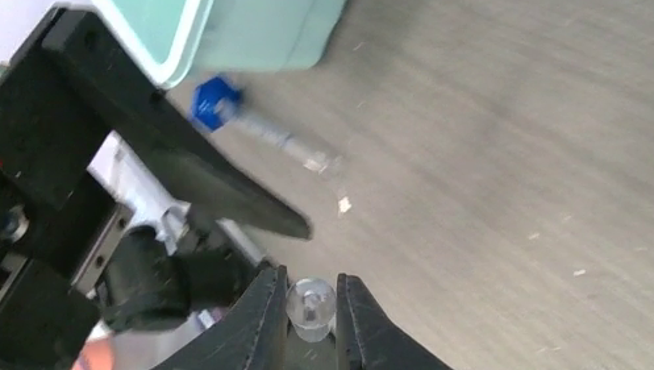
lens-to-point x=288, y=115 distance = 52.4 centimeters
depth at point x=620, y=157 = 31.4 centimeters
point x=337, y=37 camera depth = 47.6 centimeters
